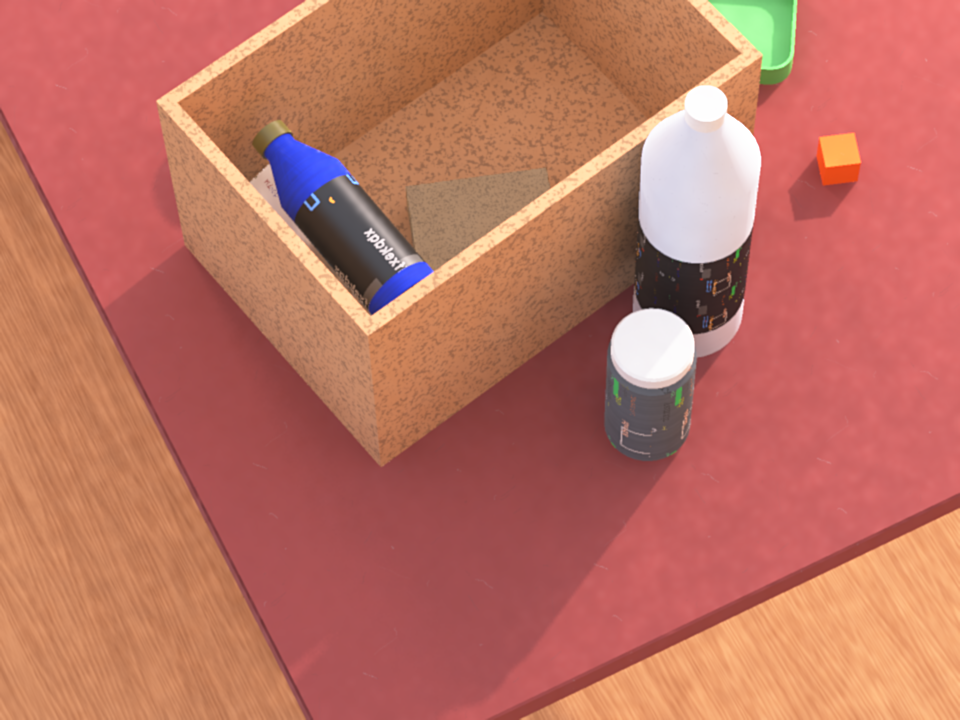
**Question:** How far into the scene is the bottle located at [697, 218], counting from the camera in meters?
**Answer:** 2.3 metres

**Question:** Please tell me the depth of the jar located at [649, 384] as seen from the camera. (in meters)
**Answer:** 2.4 metres

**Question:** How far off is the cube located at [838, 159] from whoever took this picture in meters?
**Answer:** 2.6 metres

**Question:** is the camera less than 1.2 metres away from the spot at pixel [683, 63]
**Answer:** nope

